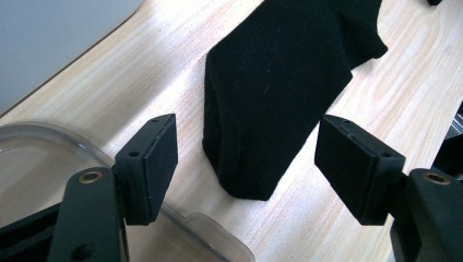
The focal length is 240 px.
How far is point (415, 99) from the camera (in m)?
0.183
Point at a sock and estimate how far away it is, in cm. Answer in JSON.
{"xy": [280, 63], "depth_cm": 15.5}
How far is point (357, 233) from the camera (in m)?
0.146
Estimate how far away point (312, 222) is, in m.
0.140
